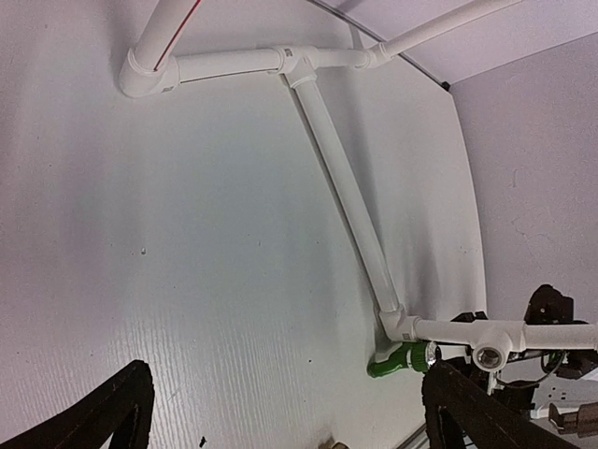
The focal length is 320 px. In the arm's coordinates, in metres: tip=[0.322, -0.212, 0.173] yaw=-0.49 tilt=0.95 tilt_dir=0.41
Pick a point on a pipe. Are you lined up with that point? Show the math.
Pipe: at (302, 79)
Going straight down, the gripper lands at: (145, 327)
Gap right in the picture ~ 0.131 m
Gap up in the picture ~ 0.262 m
Picture right, in the arm's axes = (cos(yaw), sin(yaw)) = (cos(-0.49), sin(-0.49)) = (0.882, -0.471)
Picture up, in the arm's axes = (-sin(yaw), cos(yaw)) = (0.471, 0.882)
Move = gap right * picture right + gap up * picture up = 0.131 * (0.882, -0.471) + 0.262 * (0.471, 0.882) = (0.239, 0.169) m
New position = tip + move = (0.322, -0.212) + (0.239, 0.169) = (0.561, -0.043) m
Length of the move = sqrt(0.239**2 + 0.169**2) = 0.293 m
Lined up (within 0.02 m)? 0.293 >= 0.02, so no
